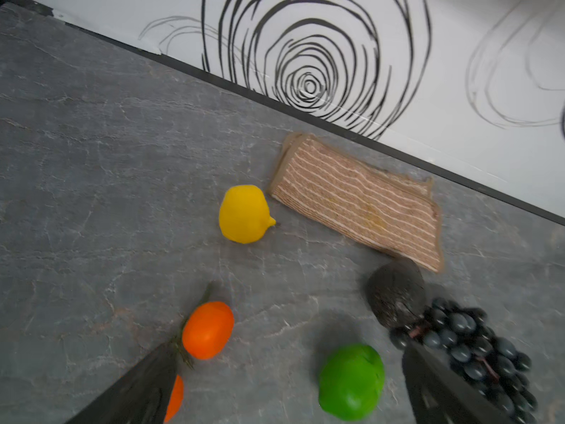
If the avocado is going to bump into the lemon by moving sideways, it has to move which way in the picture, right or left?
left
To spot the avocado near the beginning of an edge-to-edge sweep of the photo, should the sweep begin at the left or right edge?
right
Sliding a ruler held flat across the picture from its top edge downward, which of the avocado or the lemon does the ruler reach first?
the lemon
